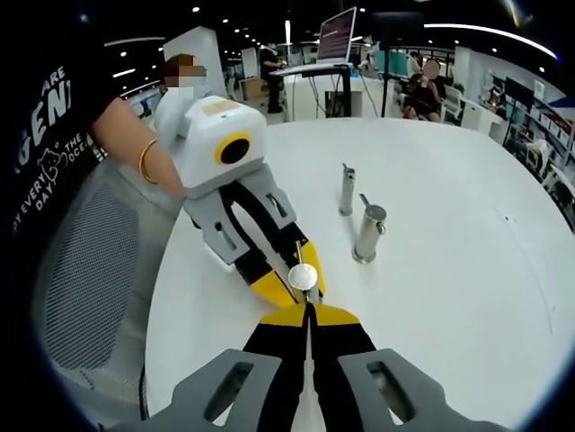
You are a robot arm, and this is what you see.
For this image, determine the depth of the spot at pixel (260, 285).
Options: 21.4 cm | 8.3 cm | 34.5 cm | 13.3 cm
13.3 cm

Where along the depth axis is the spot at pixel (308, 243), counting from the camera?
Options: 34.9 cm | 16.2 cm | 162.5 cm | 75.3 cm
16.2 cm

Depth comparison between the spot at pixel (160, 297) and the spot at pixel (419, 215): which is farther?
Options: the spot at pixel (419, 215) | the spot at pixel (160, 297)
the spot at pixel (419, 215)

